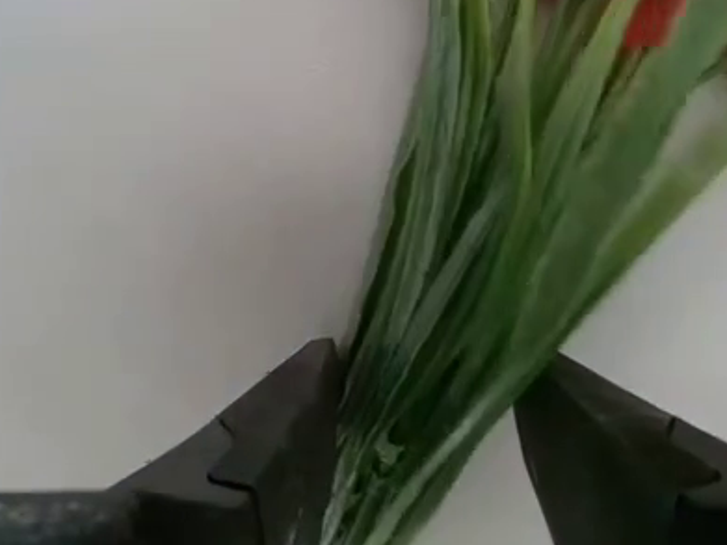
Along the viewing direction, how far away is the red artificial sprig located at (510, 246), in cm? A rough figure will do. 10cm.
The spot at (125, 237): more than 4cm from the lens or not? Yep.
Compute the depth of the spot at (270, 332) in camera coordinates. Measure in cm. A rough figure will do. 11cm.
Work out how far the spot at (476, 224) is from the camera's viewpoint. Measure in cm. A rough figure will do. 10cm.
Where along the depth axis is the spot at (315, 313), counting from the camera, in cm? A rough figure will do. 11cm.
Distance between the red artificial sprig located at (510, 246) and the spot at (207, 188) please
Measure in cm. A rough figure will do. 5cm.
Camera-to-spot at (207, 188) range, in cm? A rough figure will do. 10cm.
